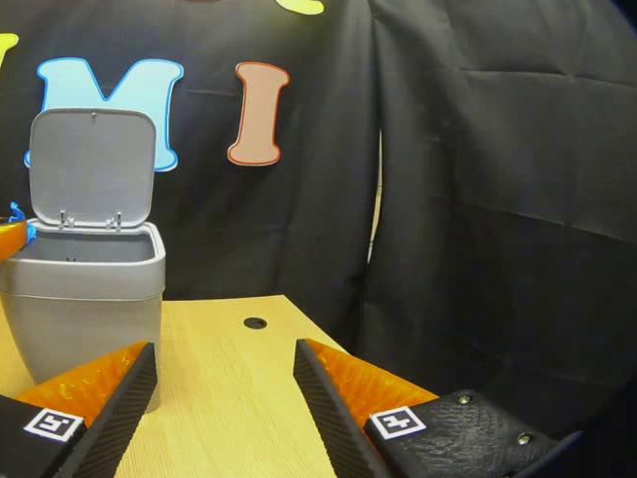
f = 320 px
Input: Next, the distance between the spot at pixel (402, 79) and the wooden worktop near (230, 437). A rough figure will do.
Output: approximately 0.96 m
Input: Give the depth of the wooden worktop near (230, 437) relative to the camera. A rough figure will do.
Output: approximately 0.33 m
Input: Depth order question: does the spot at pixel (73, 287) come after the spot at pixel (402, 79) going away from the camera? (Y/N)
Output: N
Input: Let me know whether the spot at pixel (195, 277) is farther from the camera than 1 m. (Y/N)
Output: N
